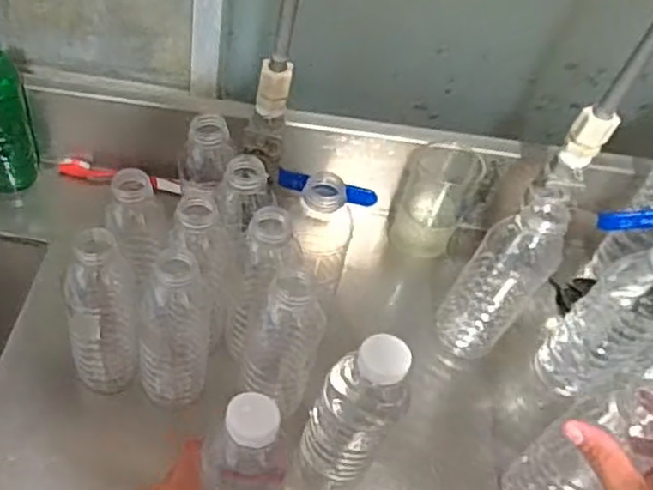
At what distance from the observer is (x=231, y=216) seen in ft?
1.786

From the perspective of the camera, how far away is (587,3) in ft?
2.275

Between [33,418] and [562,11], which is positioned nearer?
[33,418]

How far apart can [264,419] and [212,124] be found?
270 mm

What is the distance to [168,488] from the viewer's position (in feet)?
1.366

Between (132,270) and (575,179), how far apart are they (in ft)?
1.210

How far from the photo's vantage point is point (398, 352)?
433mm

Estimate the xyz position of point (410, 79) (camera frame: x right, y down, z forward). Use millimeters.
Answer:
(79, -172, 754)

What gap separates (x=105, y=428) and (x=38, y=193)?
1.010ft

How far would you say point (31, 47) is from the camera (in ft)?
2.560

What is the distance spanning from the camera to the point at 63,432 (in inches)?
20.98

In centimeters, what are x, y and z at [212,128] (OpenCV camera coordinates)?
(-9.7, -9.7, 55.5)

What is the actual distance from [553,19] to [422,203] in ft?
0.663

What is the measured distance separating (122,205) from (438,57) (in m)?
0.388

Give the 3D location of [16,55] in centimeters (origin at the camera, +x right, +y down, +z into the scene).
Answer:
(-38.3, -23.7, 78.2)

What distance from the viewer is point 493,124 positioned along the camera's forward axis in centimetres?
78.7

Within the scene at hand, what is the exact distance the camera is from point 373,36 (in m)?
0.737

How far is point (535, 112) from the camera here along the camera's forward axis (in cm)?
77.9

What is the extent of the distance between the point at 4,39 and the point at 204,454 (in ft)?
2.007
